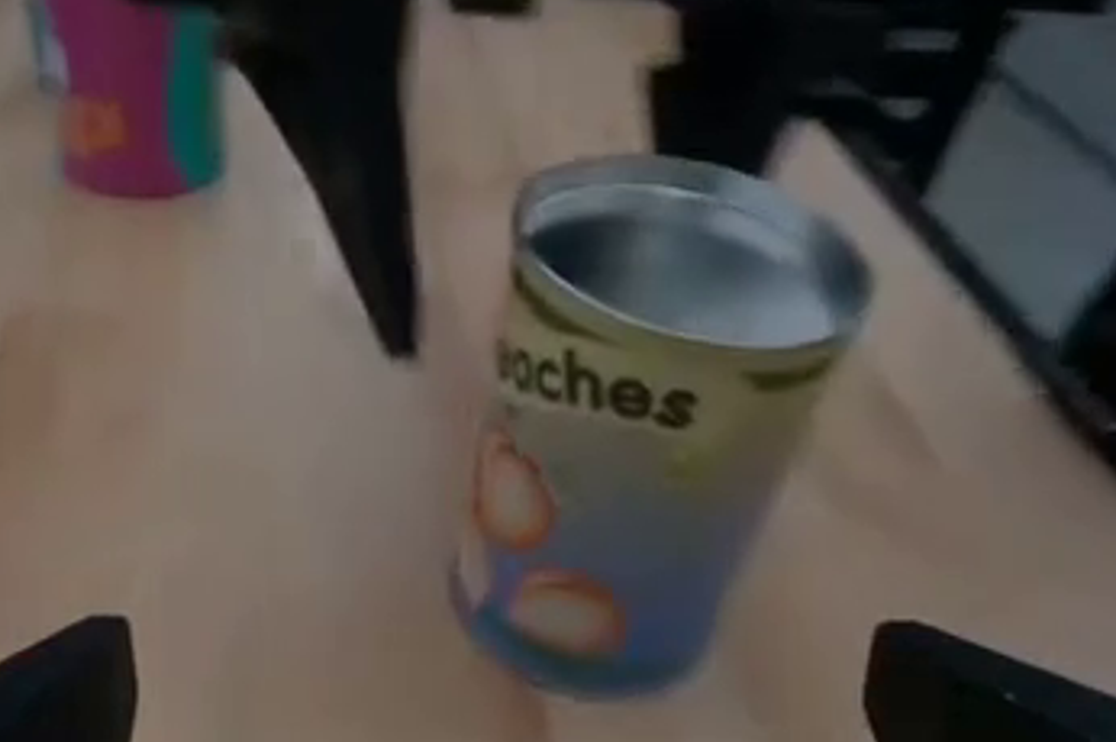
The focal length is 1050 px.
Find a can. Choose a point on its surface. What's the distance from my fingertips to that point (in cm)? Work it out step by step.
Where the fingertips would meet: pixel (522, 676), depth: about 11.0 cm
Can: pixel (688, 295), depth: about 18.8 cm
Forward = object depth - fingertip depth = 18.8 - 11.0 = 7.8 cm
Right of the fingertips: about 3.7 cm
Down from the fingertips: about -5.5 cm
Straight-line distance = sqrt(forward^2 + right^2 + down^2) = sqrt(7.8^2 + 3.7^2 + (-5.5)^2) = 10.2 cm
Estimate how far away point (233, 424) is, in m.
0.292
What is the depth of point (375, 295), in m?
0.221
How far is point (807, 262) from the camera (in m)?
0.187
